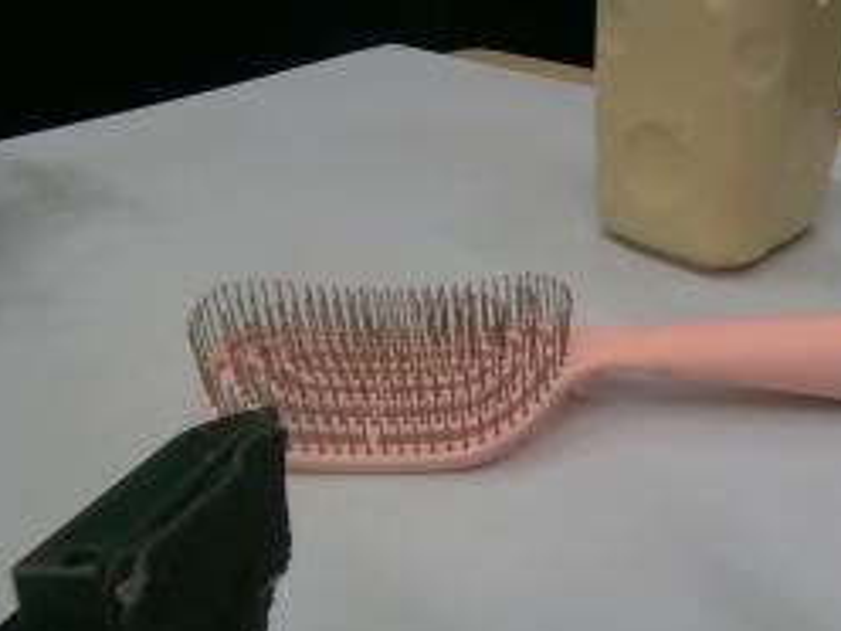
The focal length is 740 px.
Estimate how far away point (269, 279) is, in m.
0.320
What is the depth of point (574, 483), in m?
0.213
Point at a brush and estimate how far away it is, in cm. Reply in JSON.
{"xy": [483, 368], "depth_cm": 23.7}
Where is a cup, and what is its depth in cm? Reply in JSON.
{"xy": [727, 117], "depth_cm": 25.9}
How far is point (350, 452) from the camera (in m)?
0.221
